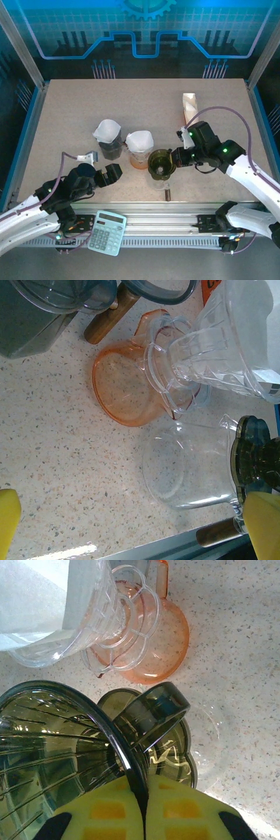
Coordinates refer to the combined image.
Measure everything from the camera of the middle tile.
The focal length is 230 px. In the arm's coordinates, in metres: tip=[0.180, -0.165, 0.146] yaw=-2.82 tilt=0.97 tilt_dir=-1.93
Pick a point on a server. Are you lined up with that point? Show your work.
Server: at (186, 466)
Going straight down, the gripper lands at: (23, 485)
Gap right in the picture ≈ 0.236 m
Gap up in the picture ≈ 0.019 m
Picture right, in the arm's axes = (cos(yaw), sin(yaw)) = (cos(-2.82), sin(-2.82)) = (-0.949, -0.316)
Picture up, in the arm's axes = (-sin(yaw), cos(yaw)) = (0.316, -0.949)
Move = gap right * picture right + gap up * picture up = 0.236 * (-0.949, -0.316) + 0.019 * (0.316, -0.949) = (-0.218, -0.093) m
New position = tip + move = (0.180, -0.165) + (-0.218, -0.093) = (-0.038, -0.258) m
Length of the move = sqrt((-0.218)^2 + (-0.093)^2) = 0.237 m
Lined up (within 0.02 m)? 0.237 >= 0.02, so no
